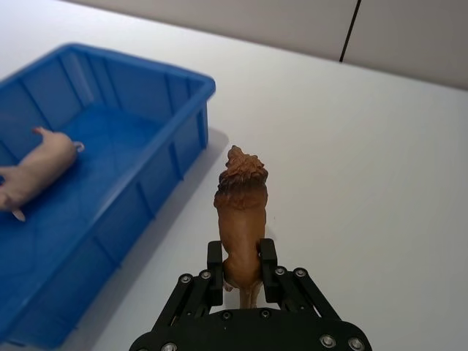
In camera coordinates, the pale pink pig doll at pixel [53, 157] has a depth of 25.6 cm.
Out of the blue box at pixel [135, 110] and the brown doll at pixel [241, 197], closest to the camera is the brown doll.
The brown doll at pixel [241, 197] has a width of 2.7 cm.
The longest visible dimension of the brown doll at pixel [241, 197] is 7.5 cm.
